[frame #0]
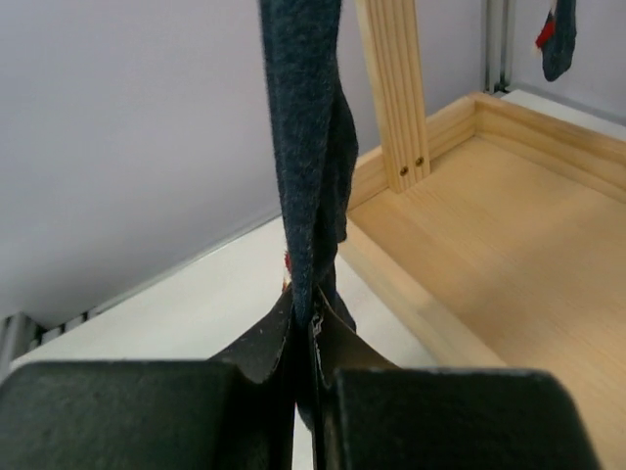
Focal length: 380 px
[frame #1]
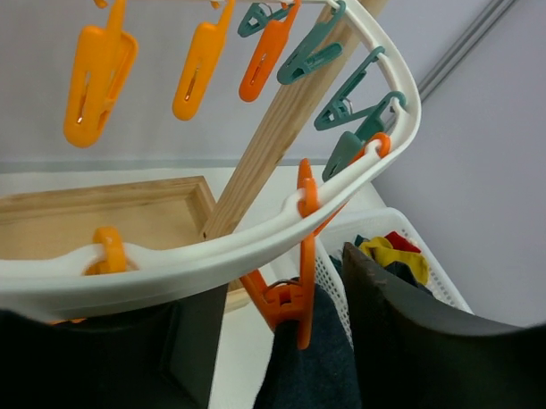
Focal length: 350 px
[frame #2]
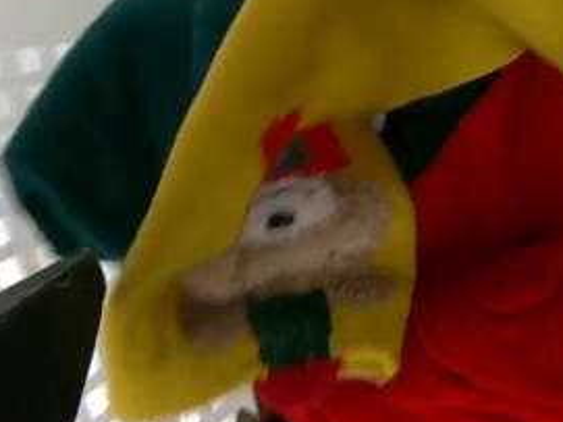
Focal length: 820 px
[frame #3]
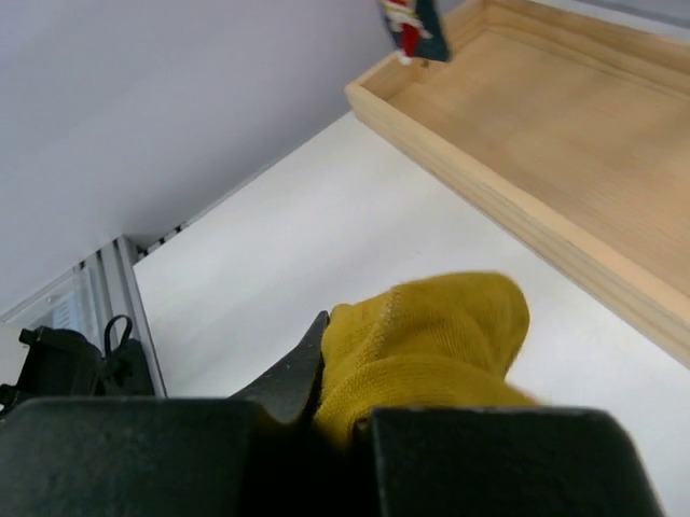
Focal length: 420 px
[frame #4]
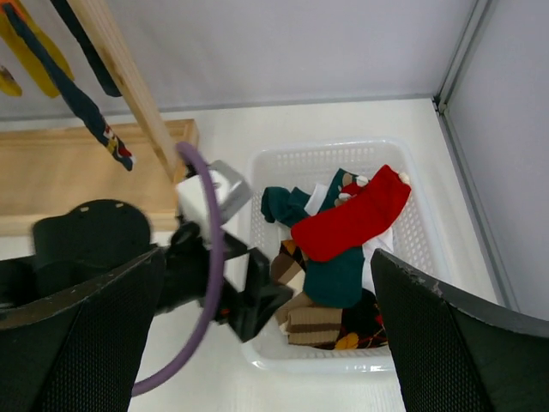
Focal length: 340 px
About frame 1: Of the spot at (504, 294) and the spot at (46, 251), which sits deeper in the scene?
The spot at (504, 294).

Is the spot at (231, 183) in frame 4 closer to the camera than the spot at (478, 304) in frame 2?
No.

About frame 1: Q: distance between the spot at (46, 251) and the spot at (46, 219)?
5.1 centimetres.

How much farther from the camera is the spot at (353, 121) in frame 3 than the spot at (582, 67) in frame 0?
14.4 centimetres.

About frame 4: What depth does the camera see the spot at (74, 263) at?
19.7 centimetres.

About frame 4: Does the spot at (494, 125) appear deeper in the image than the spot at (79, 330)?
Yes.

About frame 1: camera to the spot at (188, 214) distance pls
62.6 centimetres.

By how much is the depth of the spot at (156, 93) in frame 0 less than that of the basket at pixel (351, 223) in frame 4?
13.4 centimetres.

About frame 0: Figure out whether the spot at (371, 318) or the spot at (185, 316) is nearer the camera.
The spot at (371, 318).

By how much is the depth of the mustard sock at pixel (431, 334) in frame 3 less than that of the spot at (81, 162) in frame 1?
52.4 centimetres.

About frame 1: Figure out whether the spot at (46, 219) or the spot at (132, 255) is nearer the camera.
The spot at (132, 255).

